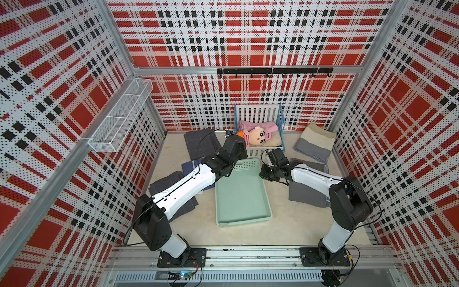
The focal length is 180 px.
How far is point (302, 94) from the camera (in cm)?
107.0
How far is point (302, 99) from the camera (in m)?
1.100
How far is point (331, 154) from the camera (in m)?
1.122
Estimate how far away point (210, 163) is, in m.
0.559
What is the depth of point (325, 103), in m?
1.114
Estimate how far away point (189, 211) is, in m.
0.871
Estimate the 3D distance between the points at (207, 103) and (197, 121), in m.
0.179
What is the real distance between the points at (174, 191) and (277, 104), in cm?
86.8
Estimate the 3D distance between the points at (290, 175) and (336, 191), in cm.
20.4
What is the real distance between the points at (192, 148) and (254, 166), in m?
0.415
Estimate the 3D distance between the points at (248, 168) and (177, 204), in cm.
60.2
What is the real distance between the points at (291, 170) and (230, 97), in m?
0.637
